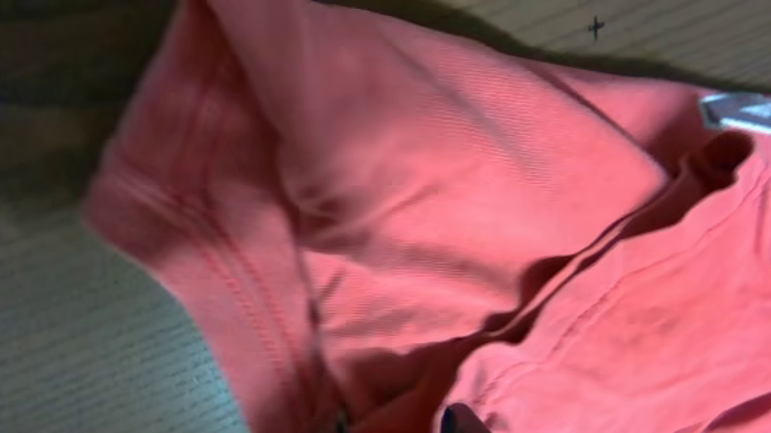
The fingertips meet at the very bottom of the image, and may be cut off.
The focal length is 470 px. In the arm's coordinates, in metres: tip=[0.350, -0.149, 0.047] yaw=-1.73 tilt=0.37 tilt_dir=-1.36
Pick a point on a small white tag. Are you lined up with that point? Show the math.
Small white tag: at (744, 110)
Spot straight below the gripper: (333, 319)
Gap right in the image ≈ 0.154 m
Gap up in the image ≈ 0.061 m
Image right, in the arm's axes = (cos(yaw), sin(yaw)) = (cos(-1.73), sin(-1.73)) = (-0.159, -0.987)
Image up, in the arm's axes = (-sin(yaw), cos(yaw)) = (0.987, -0.159)
Move = gap right * image right + gap up * image up = 0.154 * (-0.159, -0.987) + 0.061 * (0.987, -0.159) = (0.036, -0.162) m
New position = tip + move = (0.350, -0.149) + (0.036, -0.162) = (0.386, -0.311) m
Distance to move = sqrt(0.036^2 + (-0.162)^2) = 0.166 m
Lined up (within 0.02 m)? 0.166 >= 0.02, so no
